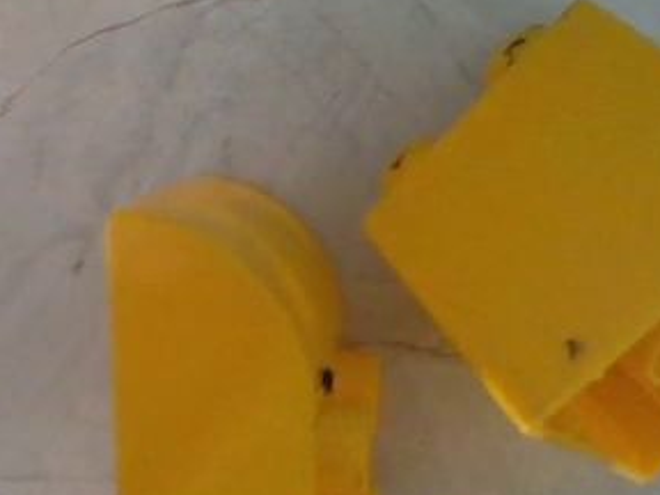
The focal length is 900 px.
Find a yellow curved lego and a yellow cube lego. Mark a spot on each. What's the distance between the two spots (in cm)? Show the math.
Yellow curved lego: at (246, 420), depth ~ 8.1 cm
Yellow cube lego: at (633, 248), depth ~ 7.4 cm
Gap across the image ~ 3.5 cm
Depth gap = 8.1 - 7.4 = 0.7 cm
Distance = sqrt(gap across the image**2 + depth gap**2) = sqrt(3.5**2 + 0.7**2) = 3.6 cm
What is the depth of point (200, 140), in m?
0.110
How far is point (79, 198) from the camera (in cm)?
11.5
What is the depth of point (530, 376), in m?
0.077
